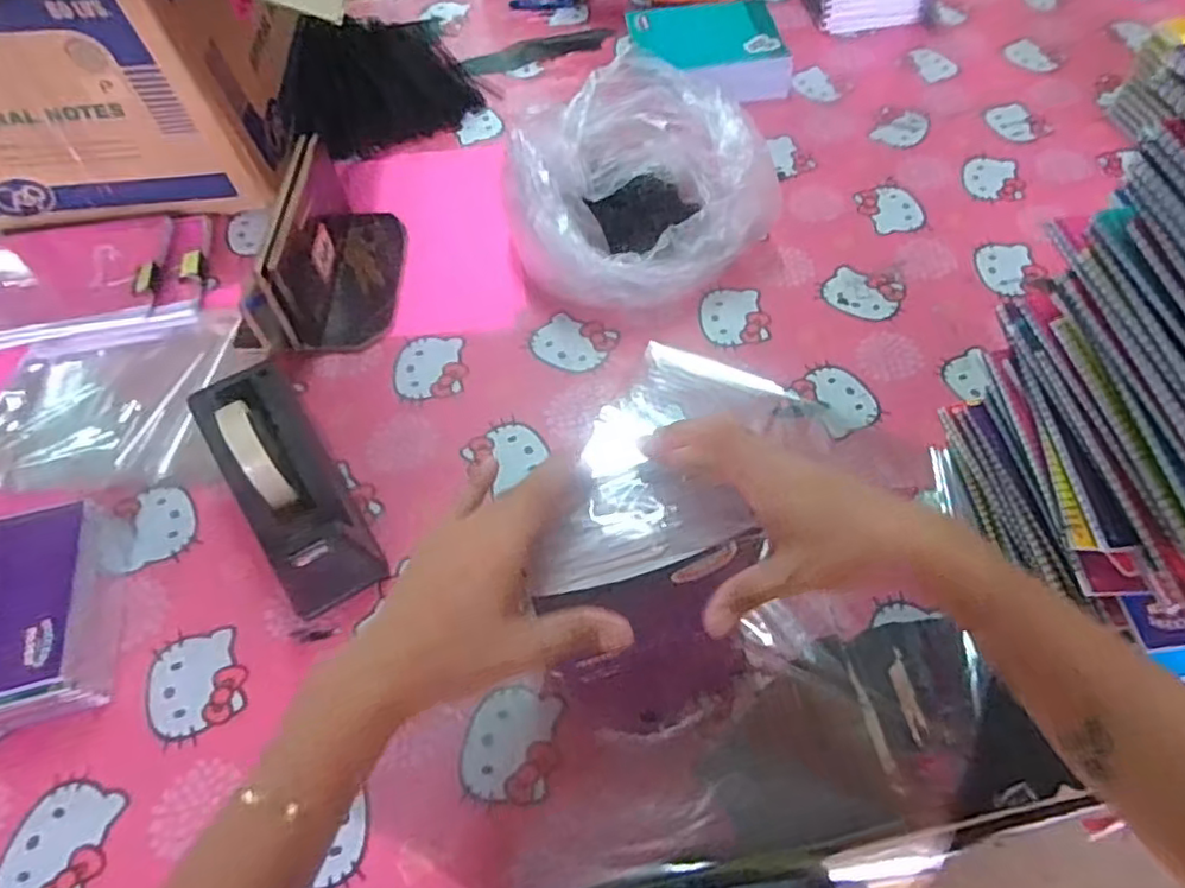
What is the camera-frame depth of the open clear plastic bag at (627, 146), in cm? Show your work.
Opposite edges: (504, 183), (778, 183)
True span parallel to the image plane ≈ 29.9 cm
Apparent span = 778 - 504 = 274 px
Focal length ≈ 740 px
Distance from the camera = focal length * true span / apparent span = 740 * 29.9 / 274 = 80.8 cm
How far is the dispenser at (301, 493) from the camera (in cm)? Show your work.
Opposite edges: (229, 375), (350, 599)
True span parallel to the image plane ≈ 21.1 cm
Apparent span = sqrt((350 - 229)^2 + (599 - 375)^2) = 255 px
Distance from the camera = focal length * true span / apparent span = 740 * 21.1 / 255 = 61.2 cm
